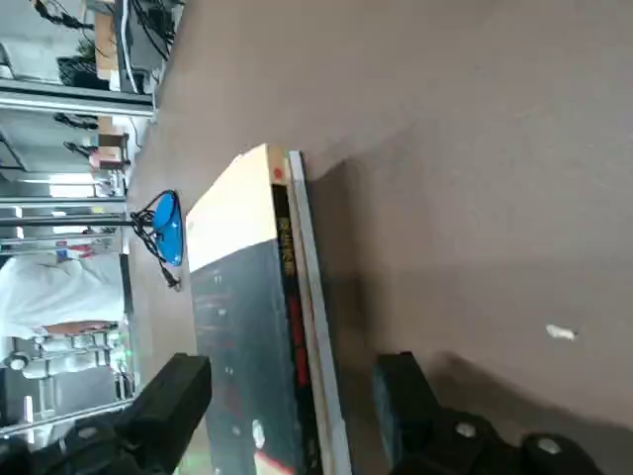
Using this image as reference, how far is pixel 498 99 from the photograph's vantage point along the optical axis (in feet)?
0.44

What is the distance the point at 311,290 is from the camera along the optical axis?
238mm

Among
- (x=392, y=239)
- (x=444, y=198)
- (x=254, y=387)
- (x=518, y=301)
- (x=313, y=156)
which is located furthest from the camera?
(x=313, y=156)

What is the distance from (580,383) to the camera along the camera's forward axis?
11.7cm

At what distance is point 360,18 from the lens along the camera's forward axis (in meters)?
0.20

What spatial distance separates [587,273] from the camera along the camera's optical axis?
113mm

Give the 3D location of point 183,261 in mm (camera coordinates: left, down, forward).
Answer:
(236, 35, 662)

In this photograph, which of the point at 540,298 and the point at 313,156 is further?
the point at 313,156

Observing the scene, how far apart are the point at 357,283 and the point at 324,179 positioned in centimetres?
6.9

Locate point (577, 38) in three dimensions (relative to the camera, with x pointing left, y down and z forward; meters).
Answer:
(-0.076, -0.060, 0.112)

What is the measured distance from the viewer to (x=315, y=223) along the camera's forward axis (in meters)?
0.25

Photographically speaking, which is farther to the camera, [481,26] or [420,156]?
[420,156]

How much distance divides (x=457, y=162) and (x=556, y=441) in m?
0.10

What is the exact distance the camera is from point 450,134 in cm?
15.4

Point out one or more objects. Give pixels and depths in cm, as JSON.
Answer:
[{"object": "book", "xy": [248, 328], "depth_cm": 21.4}]

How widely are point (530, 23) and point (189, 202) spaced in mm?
539

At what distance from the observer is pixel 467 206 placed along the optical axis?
149 mm

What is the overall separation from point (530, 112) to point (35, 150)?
5687 millimetres
